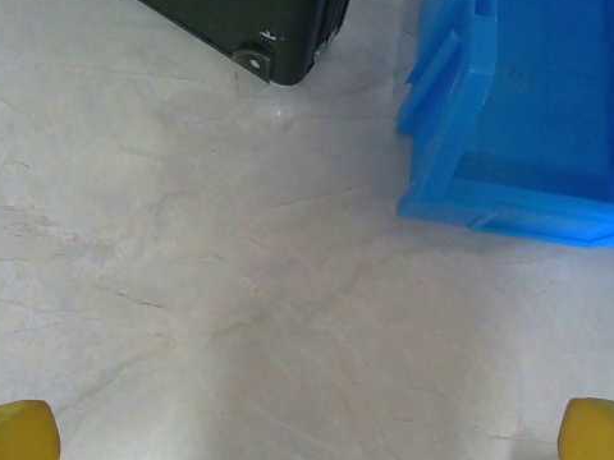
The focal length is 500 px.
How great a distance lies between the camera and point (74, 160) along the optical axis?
27.9 cm

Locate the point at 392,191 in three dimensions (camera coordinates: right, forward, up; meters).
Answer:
(0.050, 0.297, 0.023)

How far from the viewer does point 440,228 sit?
296mm

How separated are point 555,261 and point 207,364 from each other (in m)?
0.210

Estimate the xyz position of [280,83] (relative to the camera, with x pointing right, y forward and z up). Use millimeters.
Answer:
(-15, 281, 82)

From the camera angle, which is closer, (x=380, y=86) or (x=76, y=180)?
(x=76, y=180)

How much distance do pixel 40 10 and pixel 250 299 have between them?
21.4 centimetres

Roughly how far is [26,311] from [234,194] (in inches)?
4.91

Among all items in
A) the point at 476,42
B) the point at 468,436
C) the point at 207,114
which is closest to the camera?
the point at 476,42

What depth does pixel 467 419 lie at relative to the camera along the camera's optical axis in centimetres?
27.0

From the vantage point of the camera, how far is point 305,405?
0.860 feet

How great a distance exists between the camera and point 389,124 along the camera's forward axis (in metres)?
0.308

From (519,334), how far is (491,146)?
114mm

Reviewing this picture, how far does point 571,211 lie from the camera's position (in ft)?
0.811

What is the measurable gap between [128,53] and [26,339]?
17.2cm

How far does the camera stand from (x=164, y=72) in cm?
29.8

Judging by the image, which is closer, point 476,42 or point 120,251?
point 476,42

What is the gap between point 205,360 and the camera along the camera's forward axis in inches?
10.30

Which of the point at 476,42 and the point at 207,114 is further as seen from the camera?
the point at 207,114

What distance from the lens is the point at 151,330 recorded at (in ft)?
0.859

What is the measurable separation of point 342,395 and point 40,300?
16.6cm

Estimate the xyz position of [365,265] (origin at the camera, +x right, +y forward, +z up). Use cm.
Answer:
(3.3, 28.4, -2.0)

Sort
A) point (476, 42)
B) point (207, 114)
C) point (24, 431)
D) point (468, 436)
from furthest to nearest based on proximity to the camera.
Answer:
point (207, 114) → point (468, 436) → point (476, 42) → point (24, 431)
